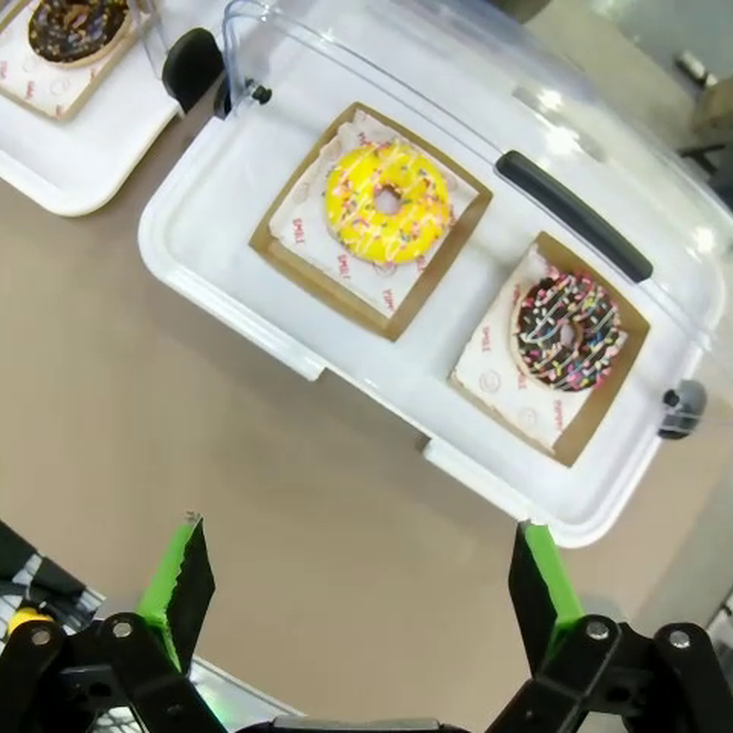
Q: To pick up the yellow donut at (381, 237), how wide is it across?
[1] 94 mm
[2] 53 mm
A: [1]
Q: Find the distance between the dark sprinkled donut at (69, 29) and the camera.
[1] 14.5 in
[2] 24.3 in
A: [1]
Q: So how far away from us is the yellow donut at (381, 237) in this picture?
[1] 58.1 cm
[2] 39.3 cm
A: [2]
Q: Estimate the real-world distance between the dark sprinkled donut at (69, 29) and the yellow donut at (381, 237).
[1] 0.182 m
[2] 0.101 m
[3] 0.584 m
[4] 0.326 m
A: [4]
